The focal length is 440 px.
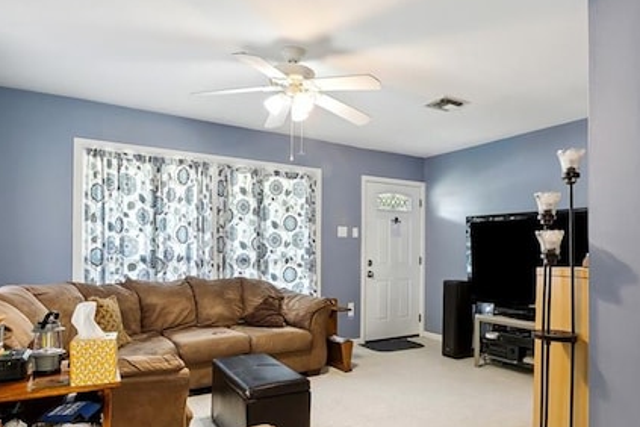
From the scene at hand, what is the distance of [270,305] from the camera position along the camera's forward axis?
14.7ft

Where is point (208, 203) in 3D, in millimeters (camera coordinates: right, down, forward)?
(-1152, -81, 4791)

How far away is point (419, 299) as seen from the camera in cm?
613

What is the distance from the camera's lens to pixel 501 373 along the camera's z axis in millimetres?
4188

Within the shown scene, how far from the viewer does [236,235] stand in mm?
4967

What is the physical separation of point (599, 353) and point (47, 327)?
2490 mm

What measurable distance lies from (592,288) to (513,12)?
5.18 ft

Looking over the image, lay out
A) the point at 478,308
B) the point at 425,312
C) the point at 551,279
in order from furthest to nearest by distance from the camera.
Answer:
1. the point at 425,312
2. the point at 478,308
3. the point at 551,279

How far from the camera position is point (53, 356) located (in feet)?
6.17

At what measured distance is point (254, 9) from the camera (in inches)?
104

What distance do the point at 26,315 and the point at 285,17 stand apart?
94.9 inches

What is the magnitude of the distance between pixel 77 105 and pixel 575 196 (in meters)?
4.83

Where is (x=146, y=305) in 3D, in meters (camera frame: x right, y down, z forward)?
(-1.57, 0.85, 4.11)

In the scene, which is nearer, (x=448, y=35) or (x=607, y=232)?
(x=607, y=232)

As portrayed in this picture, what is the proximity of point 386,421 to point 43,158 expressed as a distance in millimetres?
3699

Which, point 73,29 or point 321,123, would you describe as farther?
point 321,123

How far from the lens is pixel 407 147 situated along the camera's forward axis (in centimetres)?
581

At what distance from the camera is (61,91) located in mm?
4195

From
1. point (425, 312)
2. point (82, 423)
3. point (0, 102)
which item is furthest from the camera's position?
point (425, 312)

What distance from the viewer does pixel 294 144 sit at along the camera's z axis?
5.40 metres

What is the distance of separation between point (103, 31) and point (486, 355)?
4320 mm

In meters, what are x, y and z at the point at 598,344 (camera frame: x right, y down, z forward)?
(1.28, 0.60, 1.87)

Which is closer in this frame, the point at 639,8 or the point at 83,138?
the point at 639,8
